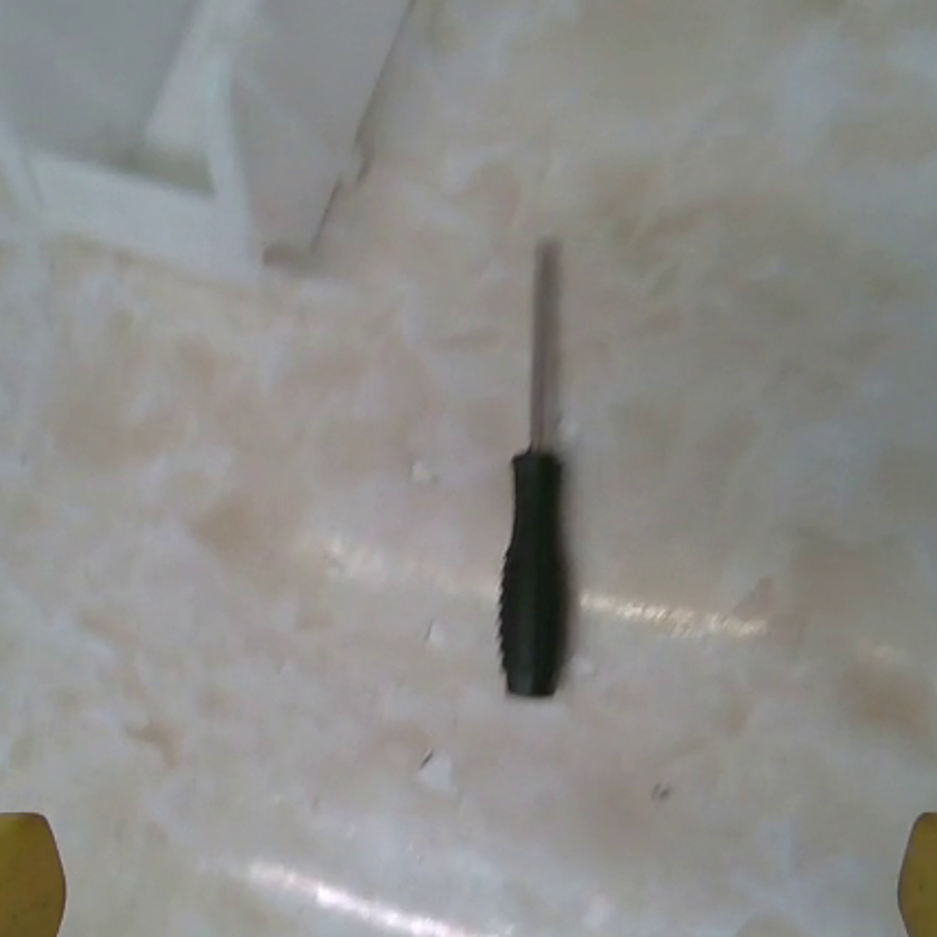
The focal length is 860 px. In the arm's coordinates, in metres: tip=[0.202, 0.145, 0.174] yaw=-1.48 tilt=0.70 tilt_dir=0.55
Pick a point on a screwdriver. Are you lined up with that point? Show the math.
Screwdriver: pixel (536, 568)
Going straight down, the gripper lands at: (684, 744)
Error right in the picture: about -0.038 m
Error up in the picture: about 0.052 m
Picture right, in the arm's axes = (cos(yaw), sin(yaw)) = (cos(-1.48), sin(-1.48)) = (0.091, -0.996)
Picture up, in the arm's axes = (-sin(yaw), cos(yaw)) = (0.996, 0.091)
Move = error right * picture right + error up * picture up = -0.038 * (0.091, -0.996) + 0.052 * (0.996, 0.091) = (0.048, 0.043) m
New position = tip + move = (0.202, 0.145) + (0.048, 0.043) = (0.250, 0.188) m
Distance to move = sqrt(0.048^2 + 0.043^2) = 0.064 m
Lined up (within 0.02 m)? 0.064 >= 0.02, so no
